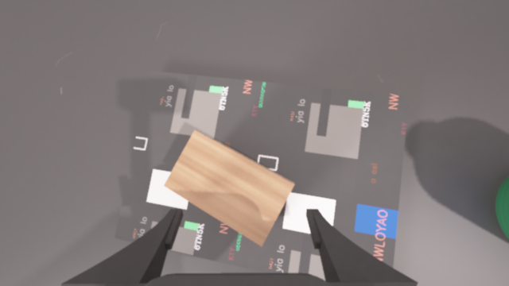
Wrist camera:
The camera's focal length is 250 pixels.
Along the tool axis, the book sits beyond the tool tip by 6.8 cm.
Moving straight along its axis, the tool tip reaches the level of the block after 1.1 cm.
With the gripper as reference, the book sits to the right.
